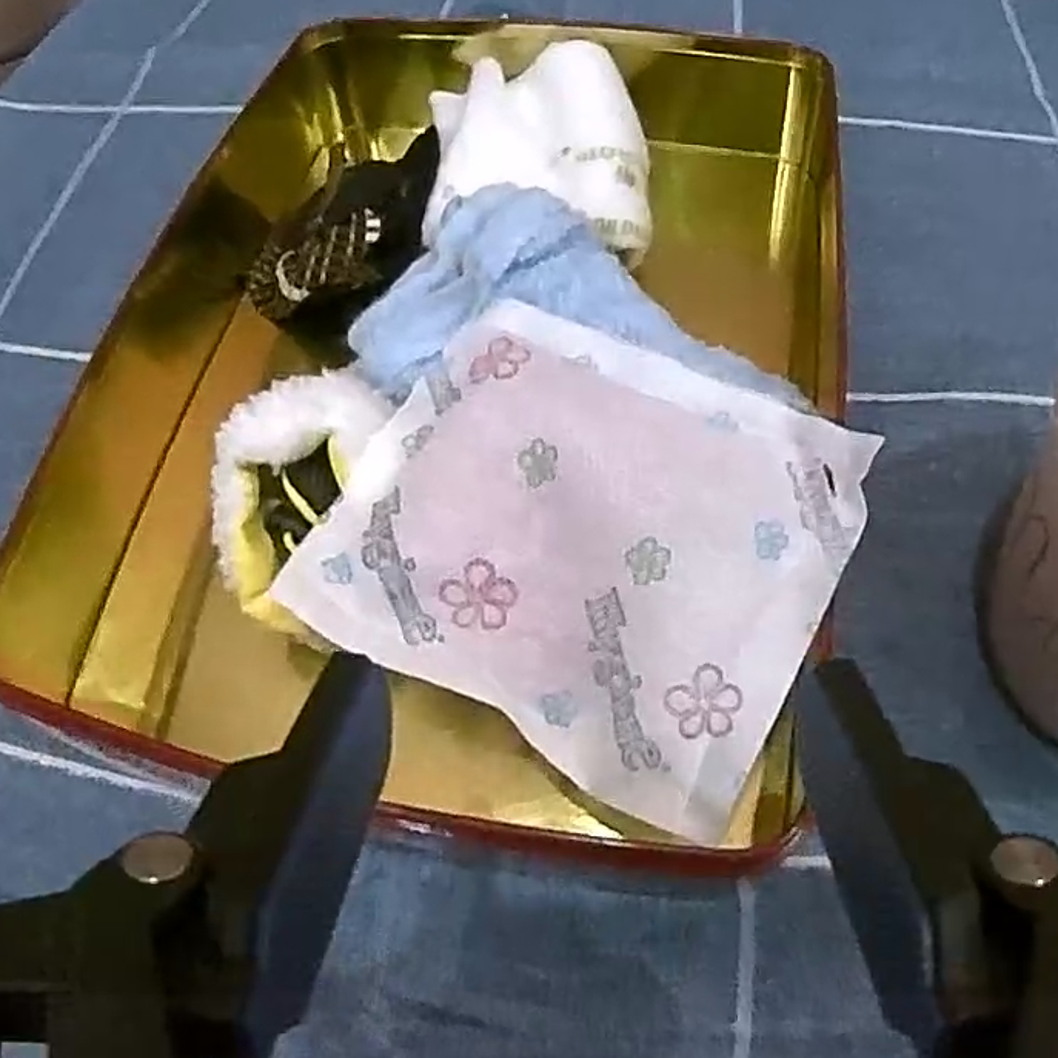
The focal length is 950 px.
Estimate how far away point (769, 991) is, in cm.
16.9
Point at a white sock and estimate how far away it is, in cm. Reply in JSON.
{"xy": [562, 145], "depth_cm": 26.1}
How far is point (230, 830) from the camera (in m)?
0.080
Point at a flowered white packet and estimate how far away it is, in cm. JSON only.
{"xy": [593, 561], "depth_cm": 17.3}
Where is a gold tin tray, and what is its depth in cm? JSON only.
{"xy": [147, 438], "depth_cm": 23.7}
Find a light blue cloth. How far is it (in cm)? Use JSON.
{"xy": [485, 284], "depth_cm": 22.1}
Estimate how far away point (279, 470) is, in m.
0.204
